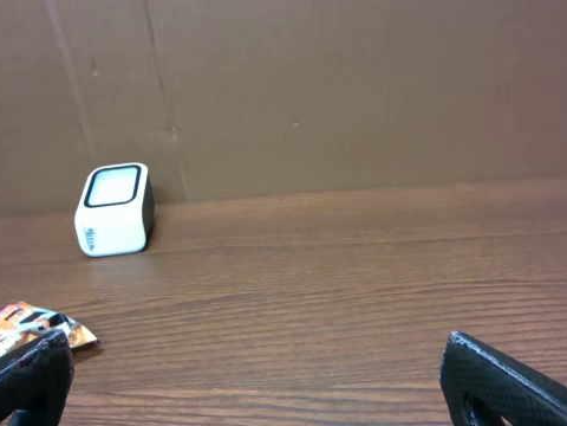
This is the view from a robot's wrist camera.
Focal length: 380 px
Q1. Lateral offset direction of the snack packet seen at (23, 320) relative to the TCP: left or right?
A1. Left

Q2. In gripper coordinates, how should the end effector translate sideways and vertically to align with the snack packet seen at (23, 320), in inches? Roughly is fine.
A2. 8 inches to the left; 6 inches down

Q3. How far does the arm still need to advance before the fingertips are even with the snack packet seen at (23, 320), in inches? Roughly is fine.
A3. 8 inches

